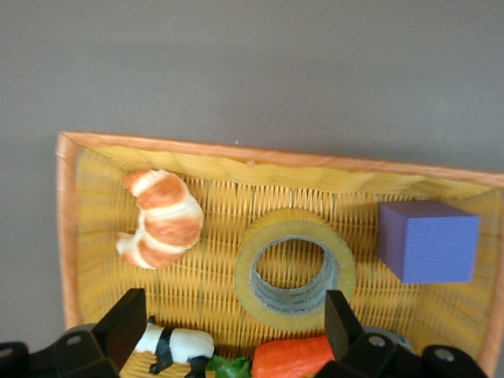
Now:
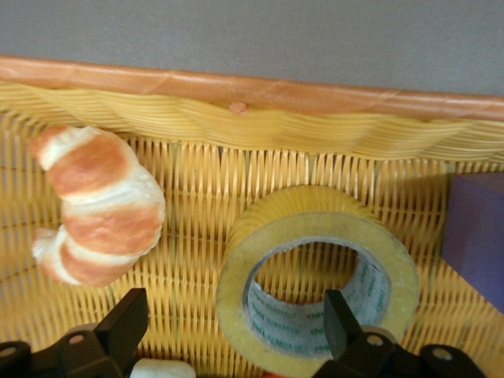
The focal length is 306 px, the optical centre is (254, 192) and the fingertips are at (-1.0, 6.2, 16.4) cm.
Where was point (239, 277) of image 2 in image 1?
[248, 260]
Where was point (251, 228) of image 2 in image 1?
[256, 231]
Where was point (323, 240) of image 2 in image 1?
[297, 238]
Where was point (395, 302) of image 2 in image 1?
[342, 277]
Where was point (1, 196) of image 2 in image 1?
[100, 211]
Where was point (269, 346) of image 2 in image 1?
[266, 307]
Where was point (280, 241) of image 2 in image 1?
[274, 238]
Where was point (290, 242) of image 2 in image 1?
[279, 239]
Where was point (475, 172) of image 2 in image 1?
[394, 201]
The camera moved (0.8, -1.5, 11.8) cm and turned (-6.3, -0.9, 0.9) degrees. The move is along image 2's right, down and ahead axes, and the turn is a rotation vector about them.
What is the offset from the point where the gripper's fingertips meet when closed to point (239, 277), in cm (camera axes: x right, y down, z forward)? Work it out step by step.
In image 1: (248, 260)
Lens distortion: small
With the camera's turn undone = (248, 260) rotated by (6.3, 0.9, -0.9) degrees = (254, 225)
Parallax in y = 225 - 277 = -52 px
Pixels from centre = 225 - 192 = 33 px
Depth = (focal length * move down - pixels from centre * move ahead) / parallax = (306 * (-1.5) - 33 * 11.8) / (-52) = (-459 - 389.4) / (-52) = -848.4 / (-52) = 16.3 cm
Right of the camera = (x - centre x) * depth / focal length = (239 - 254) * 16.3 / 306 = -0.8 cm
Down from the camera = (y - centre y) * depth / focal length = (277 - 192) * 16.3 / 306 = 4.5 cm
From the fingertips = (right, down, depth) - fingertips = (-0.8, 4.5, 16.3) - (-1.0, 6.2, 16.4) = (0.2, -1.7, -0.1) cm
Between the fingers? maybe
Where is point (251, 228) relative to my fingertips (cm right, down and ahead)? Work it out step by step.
In image 1: (256, 231)
Lens distortion: small
With the camera's turn undone = (256, 231) rotated by (6.3, 0.9, -0.9) degrees = (261, 197)
Parallax in y = 197 - 228 = -31 px
Pixels from centre = 197 - 192 = 5 px
Depth = (focal length * move down - pixels from centre * move ahead) / parallax = (306 * (-1.5) - 5 * 11.8) / (-31) = (-459 - 59) / (-31) = -518 / (-31) = 16.7 cm
Right of the camera = (x - centre x) * depth / focal length = (251 - 254) * 16.7 / 306 = -0.2 cm
Down from the camera = (y - centre y) * depth / focal length = (228 - 192) * 16.7 / 306 = 2.0 cm
From the fingertips = (right, down, depth) - fingertips = (-0.2, 2.0, 16.7) - (-1.0, 6.2, 16.4) = (0.8, -4.2, 0.3) cm
Between the fingers? no
